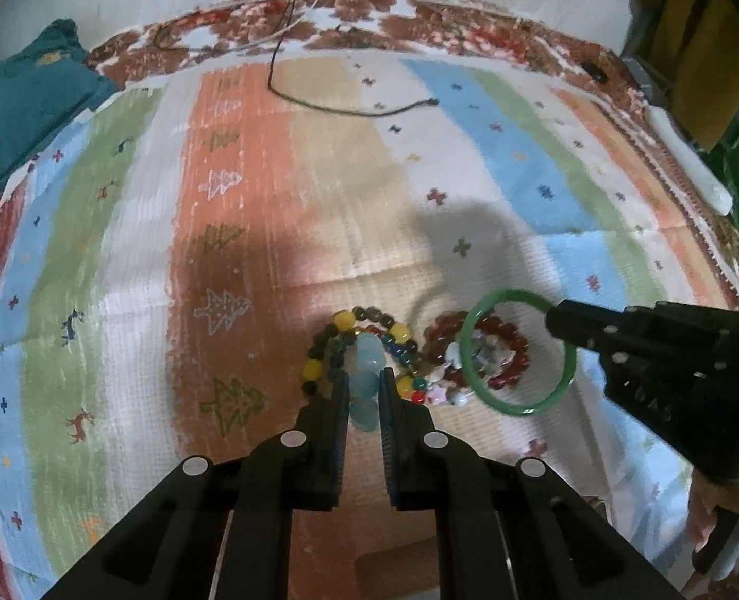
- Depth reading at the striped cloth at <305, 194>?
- ~0.260 meters
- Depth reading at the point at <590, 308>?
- ~0.146 meters
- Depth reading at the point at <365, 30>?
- ~0.461 meters
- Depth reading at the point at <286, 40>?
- ~0.417 meters
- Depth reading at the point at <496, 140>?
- ~0.338 meters
